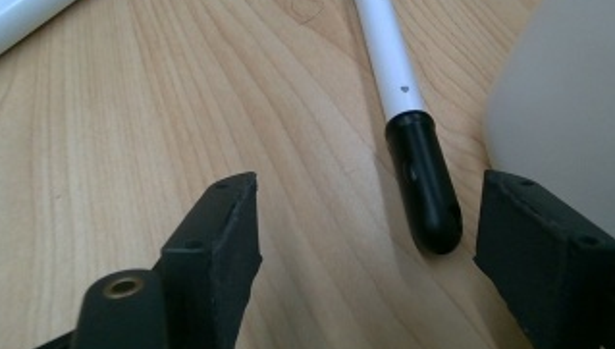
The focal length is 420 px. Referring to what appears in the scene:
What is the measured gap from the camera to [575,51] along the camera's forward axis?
9.8cm

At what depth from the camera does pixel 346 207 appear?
136 millimetres

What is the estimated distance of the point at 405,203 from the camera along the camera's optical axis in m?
0.130

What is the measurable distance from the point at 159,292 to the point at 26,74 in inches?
5.22

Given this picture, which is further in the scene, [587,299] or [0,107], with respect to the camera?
[0,107]

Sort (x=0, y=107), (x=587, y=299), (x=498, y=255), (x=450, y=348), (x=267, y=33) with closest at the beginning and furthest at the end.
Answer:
(x=587, y=299) → (x=498, y=255) → (x=450, y=348) → (x=0, y=107) → (x=267, y=33)

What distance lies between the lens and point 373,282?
12.4 centimetres

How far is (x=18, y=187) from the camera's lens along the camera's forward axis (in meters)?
0.131

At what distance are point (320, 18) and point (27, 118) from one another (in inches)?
4.63

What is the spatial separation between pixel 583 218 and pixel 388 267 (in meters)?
0.065

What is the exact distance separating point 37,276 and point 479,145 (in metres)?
0.147

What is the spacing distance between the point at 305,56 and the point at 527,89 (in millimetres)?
86

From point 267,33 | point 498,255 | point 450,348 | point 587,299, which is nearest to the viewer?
point 587,299

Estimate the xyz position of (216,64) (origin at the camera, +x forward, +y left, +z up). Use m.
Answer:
(0.165, 0.035, 0.043)

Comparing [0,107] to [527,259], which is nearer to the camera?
[527,259]

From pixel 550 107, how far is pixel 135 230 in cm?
12.3

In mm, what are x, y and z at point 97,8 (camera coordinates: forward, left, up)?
(176, 86, 68)

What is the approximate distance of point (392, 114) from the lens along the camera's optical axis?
14.3cm

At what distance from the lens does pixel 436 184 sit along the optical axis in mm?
125

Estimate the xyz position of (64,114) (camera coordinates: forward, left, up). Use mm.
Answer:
(147, 82, 20)

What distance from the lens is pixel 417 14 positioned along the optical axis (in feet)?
0.627

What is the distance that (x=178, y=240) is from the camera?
0.069m
